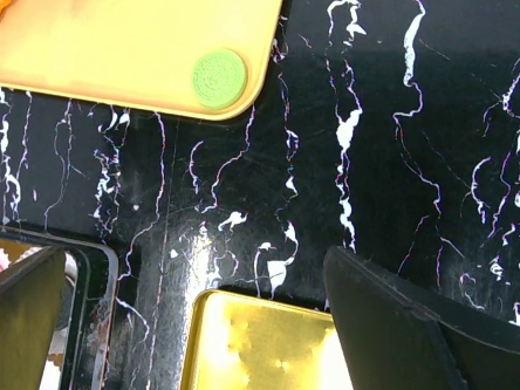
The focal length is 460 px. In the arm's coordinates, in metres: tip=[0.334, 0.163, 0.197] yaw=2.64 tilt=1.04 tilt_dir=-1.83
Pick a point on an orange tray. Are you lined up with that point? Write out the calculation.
Orange tray: at (116, 34)
Where the gripper would land if lowered straight down: (295, 256)
Gap right in the image ~ -0.141 m
Gap up in the image ~ 0.185 m
Image right, in the arm's axes = (cos(yaw), sin(yaw)) = (cos(2.64), sin(2.64)) = (-0.877, 0.481)
Image up, in the arm's axes = (-sin(yaw), cos(yaw)) = (-0.481, -0.877)
Move = gap right * image right + gap up * image up = -0.141 * (-0.877, 0.481) + 0.185 * (-0.481, -0.877) = (0.035, -0.230) m
Goal = tip + move = (0.334, 0.163) + (0.035, -0.230) = (0.369, -0.067) m
Length of the move = sqrt(0.035**2 + (-0.230)**2) = 0.233 m
Lined up (within 0.02 m)? 0.233 >= 0.02, so no
